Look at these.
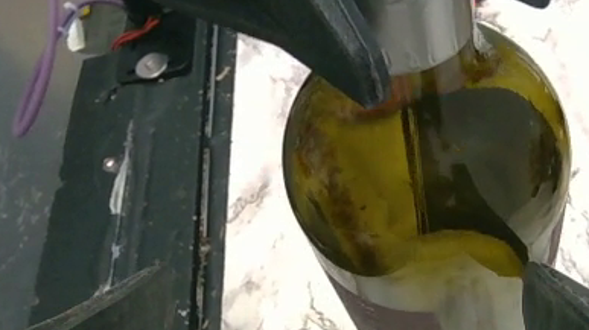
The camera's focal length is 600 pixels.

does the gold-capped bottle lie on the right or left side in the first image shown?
Right.
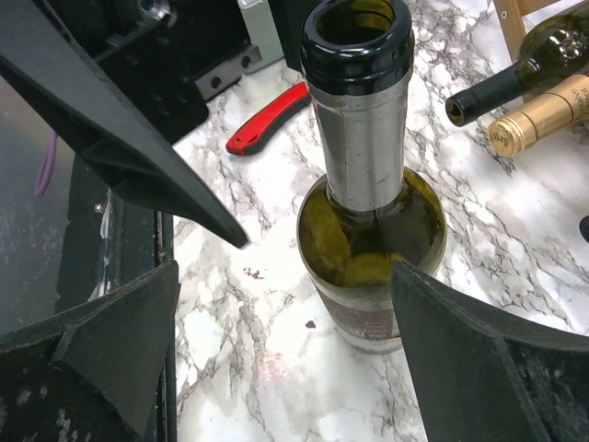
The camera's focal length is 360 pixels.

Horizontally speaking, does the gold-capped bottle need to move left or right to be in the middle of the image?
Left.
